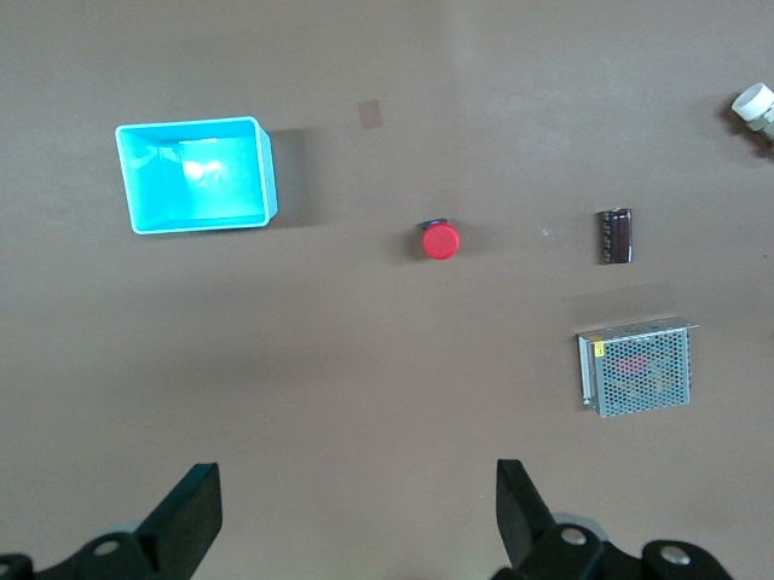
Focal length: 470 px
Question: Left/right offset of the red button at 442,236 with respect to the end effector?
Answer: It's 63 mm to the right.

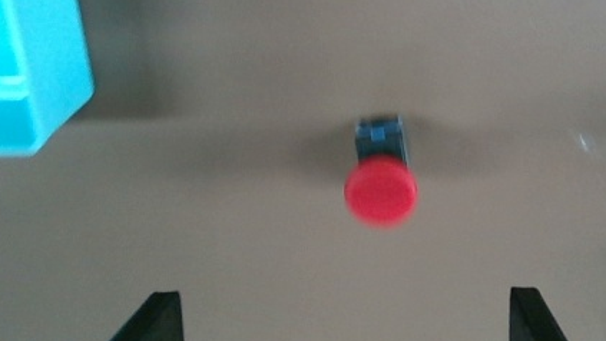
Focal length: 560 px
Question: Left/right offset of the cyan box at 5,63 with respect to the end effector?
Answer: It's 227 mm to the left.

